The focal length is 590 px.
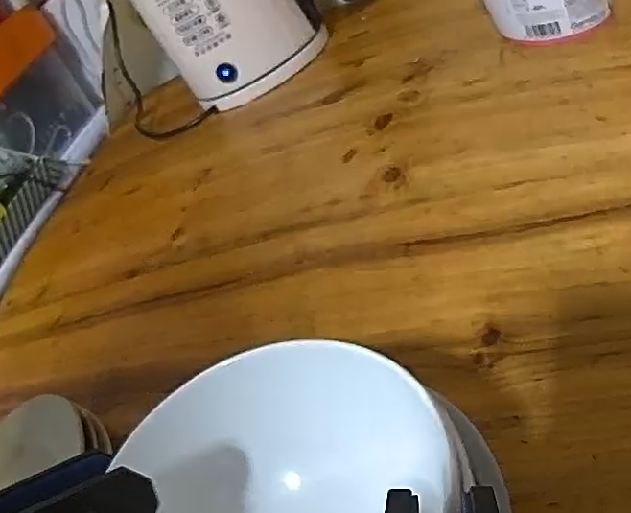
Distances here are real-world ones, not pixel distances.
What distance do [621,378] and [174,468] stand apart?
0.524 ft

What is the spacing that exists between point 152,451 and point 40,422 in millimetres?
175

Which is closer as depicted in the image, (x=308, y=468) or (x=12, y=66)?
(x=308, y=468)

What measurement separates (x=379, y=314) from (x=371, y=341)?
0.61 inches

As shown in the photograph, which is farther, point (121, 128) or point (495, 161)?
point (121, 128)

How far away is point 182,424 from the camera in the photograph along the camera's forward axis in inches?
7.26

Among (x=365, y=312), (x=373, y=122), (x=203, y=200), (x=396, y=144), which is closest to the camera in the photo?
(x=365, y=312)

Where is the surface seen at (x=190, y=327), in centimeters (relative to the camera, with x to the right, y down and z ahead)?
(-7.5, 4.0, 34.3)

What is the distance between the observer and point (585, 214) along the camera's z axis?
25.0 centimetres

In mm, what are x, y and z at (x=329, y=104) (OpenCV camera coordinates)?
(8, -119, 452)

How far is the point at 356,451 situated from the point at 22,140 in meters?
0.769

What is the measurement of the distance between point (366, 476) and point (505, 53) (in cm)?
32.6

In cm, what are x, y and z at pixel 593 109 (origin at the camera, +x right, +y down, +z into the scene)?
(15.1, -8.8, 29.9)

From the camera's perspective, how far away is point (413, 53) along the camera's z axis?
17.76 inches

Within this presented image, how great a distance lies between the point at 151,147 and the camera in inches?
23.52

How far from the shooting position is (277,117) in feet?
1.582

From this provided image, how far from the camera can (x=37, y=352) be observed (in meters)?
0.439

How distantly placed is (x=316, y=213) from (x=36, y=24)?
66.4 centimetres

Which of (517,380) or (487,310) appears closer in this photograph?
(517,380)

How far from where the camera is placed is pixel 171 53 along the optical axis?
534 mm

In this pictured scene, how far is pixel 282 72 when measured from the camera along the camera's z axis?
0.530 meters

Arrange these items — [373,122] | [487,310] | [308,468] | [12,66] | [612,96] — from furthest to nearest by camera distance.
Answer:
[12,66] → [373,122] → [612,96] → [487,310] → [308,468]

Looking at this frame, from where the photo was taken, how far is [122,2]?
2.113 feet
